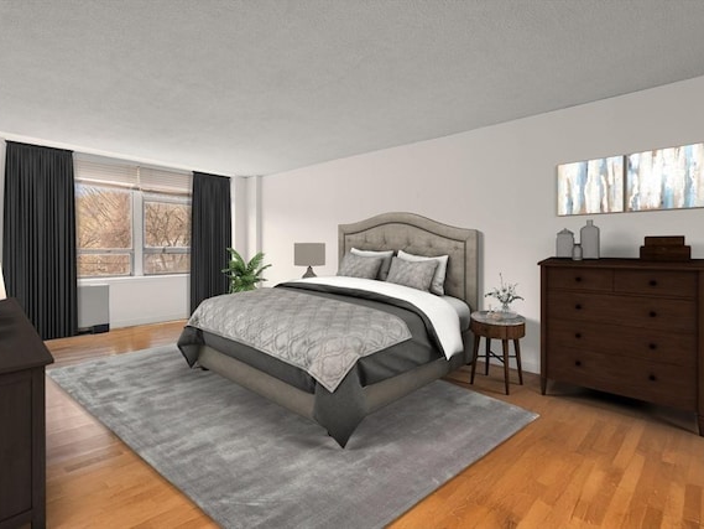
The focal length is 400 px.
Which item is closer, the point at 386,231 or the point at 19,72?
the point at 19,72

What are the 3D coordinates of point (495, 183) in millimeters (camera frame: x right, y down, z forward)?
(1418, -799, 3983)

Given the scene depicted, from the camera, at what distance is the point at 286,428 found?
255 cm

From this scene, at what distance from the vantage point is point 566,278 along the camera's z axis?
3069 millimetres

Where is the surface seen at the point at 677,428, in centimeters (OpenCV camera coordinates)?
(213, 107, 268)

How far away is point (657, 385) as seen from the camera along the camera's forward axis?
8.79 ft

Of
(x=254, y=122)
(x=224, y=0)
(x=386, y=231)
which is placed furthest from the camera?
(x=386, y=231)

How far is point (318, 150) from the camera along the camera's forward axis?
5007 mm

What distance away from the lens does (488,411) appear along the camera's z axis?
2.89 meters

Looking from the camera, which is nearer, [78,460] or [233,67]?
[78,460]

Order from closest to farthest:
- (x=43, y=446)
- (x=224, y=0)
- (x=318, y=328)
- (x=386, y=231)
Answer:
1. (x=43, y=446)
2. (x=224, y=0)
3. (x=318, y=328)
4. (x=386, y=231)

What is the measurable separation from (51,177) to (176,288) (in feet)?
7.19

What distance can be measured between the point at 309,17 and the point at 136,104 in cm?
202

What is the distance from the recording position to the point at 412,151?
465 centimetres

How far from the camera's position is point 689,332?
257 centimetres

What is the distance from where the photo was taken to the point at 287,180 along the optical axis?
6352 millimetres

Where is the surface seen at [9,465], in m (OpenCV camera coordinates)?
(-1.31, 0.77, 1.46)

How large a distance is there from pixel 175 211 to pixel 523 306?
5140 millimetres

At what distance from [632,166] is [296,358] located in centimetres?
301

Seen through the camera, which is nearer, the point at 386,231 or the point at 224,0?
the point at 224,0

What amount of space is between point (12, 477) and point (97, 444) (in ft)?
3.02

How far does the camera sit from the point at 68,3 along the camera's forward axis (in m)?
1.94

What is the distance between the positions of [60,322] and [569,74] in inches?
235
